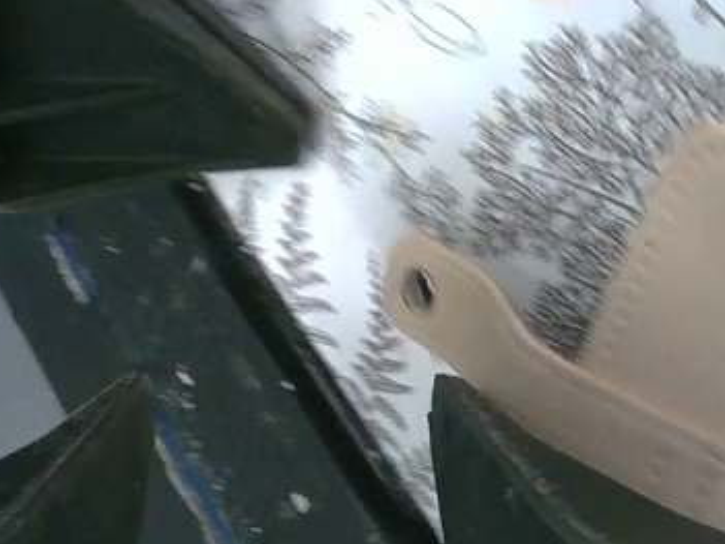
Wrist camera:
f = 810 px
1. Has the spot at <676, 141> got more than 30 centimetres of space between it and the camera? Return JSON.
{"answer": false}
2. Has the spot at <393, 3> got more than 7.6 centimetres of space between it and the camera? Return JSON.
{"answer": true}
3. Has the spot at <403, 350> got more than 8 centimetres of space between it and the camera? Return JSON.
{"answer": true}
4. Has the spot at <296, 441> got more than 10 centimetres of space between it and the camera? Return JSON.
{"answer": true}
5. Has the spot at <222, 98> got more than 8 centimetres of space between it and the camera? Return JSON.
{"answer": true}
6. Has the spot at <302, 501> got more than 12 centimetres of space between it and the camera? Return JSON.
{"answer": true}
